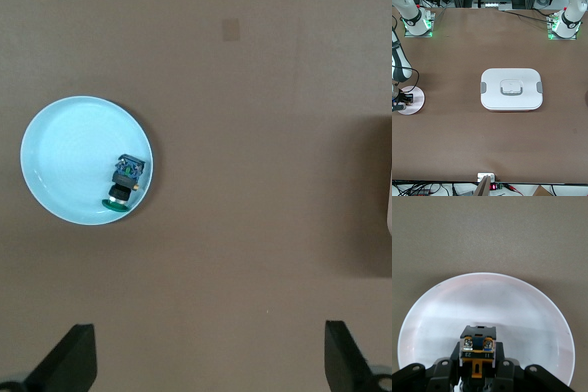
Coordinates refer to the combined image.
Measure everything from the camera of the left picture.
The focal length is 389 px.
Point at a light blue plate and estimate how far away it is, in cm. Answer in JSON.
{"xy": [54, 153], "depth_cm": 55.6}
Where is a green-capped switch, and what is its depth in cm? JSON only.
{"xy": [124, 182], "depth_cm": 54.1}
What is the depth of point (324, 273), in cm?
61.3
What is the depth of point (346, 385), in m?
0.119
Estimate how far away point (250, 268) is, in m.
0.606
